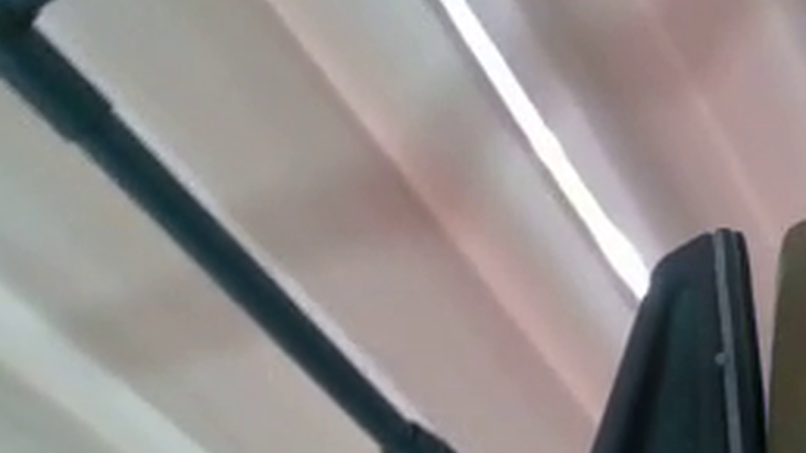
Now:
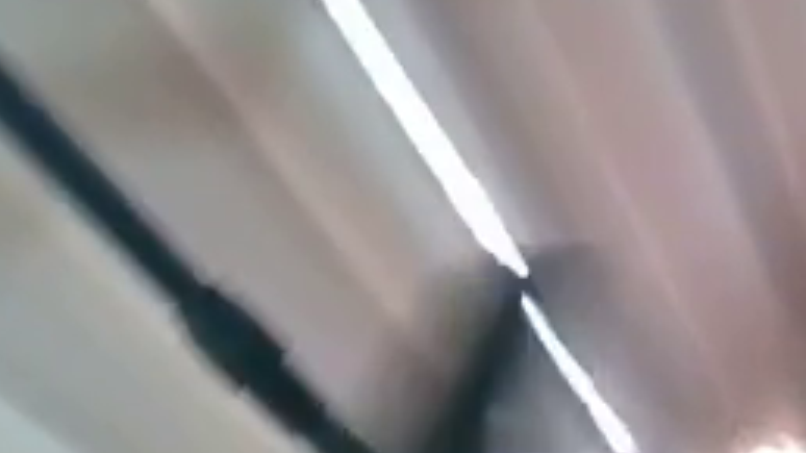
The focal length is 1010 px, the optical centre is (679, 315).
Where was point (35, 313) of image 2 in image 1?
[269, 406]
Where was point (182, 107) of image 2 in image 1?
[394, 225]
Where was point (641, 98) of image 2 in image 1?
out of view
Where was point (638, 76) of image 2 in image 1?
out of view
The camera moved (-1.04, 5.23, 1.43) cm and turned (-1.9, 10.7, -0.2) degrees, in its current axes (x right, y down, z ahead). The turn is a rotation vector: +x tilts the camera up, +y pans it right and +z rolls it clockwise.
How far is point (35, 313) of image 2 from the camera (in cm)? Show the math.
Same point in image 1: (269, 406)
Lens distortion: small
Corrected for the turn = (269, 406) rotated by (1.9, -10.7, 0.2) degrees = (29, 378)
Disparity in y = 378 - 313 = 65 px
Pixels from centre = 378 - 315 = 63 px
Depth = (focal length * move down - pixels from centre * move ahead) / disparity = (1010 * 5.23 - 63 * 1.43) / 65 = (5282.3 - 90.09) / 65 = 5192.21 / 65 = 79.9 cm
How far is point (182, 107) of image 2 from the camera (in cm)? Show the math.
Same point in image 1: (394, 225)
Lens distortion: small
Corrected for the turn = (394, 225) rotated by (1.9, -10.7, 0.2) degrees = (175, 182)
Disparity in y = 182 - 107 = 75 px
Pixels from centre = 182 - 315 = -133 px
Depth = (focal length * move down - pixels from centre * move ahead) / disparity = (1010 * 5.23 - (-133) * 1.43) / 75 = (5282.3 - (-190.19)) / 75 = 5472.49 / 75 = 73.0 cm
